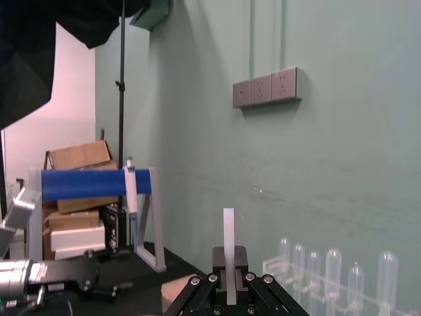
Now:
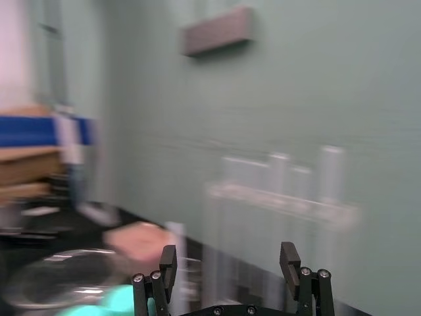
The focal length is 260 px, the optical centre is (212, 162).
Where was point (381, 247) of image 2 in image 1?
out of view
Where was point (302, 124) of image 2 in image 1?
[355, 183]
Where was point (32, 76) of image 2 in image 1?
[97, 115]
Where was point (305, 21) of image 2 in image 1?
[356, 83]
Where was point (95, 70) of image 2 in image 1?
[151, 114]
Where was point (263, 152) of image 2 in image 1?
[312, 206]
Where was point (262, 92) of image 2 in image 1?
[311, 147]
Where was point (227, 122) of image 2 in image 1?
[275, 173]
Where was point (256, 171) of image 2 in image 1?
[312, 260]
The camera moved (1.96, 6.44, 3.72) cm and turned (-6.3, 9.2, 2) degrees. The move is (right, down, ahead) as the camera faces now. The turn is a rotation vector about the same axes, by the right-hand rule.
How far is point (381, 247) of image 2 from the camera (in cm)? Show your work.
In image 1: out of view, so can't triangulate
Depth ≈ 56.8 cm
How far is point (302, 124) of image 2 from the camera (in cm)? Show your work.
In image 1: (355, 183)
Lens distortion: small
With the camera's turn undone = (355, 183) rotated by (6.3, -9.2, -2) degrees = (305, 150)
Parallax in y = 150 - 124 = 26 px
Pixels from centre = 150 - 162 = -12 px
Depth = (focal length * move down - pixels from centre * move ahead) / parallax = (260 * 6.44 - (-12) * 3.72) / 26 = (1674.4 - (-44.64)) / 26 = 1719.04 / 26 = 66.1 cm
